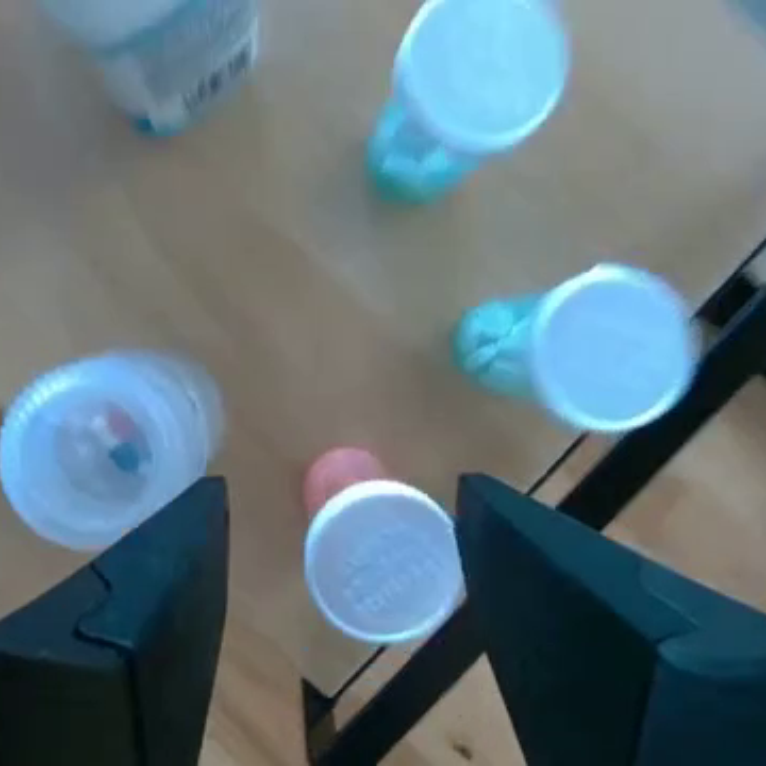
**Question:** Looking at the white cap located at (611, 337), how wide is it, in inches?
**Answer:** approx. 1.0 in

**Question:** What's the camera's distance to the white cap located at (611, 337), in inches?
**Answer:** approx. 4.4 in

